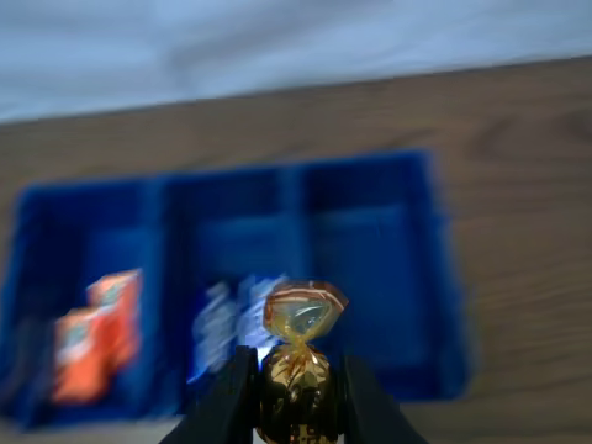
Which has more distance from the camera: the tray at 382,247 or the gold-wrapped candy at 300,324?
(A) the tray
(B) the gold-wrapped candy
A
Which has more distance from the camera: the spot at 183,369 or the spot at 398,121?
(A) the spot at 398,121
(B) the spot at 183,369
A
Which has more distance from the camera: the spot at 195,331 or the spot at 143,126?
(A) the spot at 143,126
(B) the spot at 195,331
A
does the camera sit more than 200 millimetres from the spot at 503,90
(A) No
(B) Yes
B
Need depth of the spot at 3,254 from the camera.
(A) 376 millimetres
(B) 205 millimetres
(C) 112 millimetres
A
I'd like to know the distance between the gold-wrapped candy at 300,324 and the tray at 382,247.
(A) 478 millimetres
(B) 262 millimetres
B
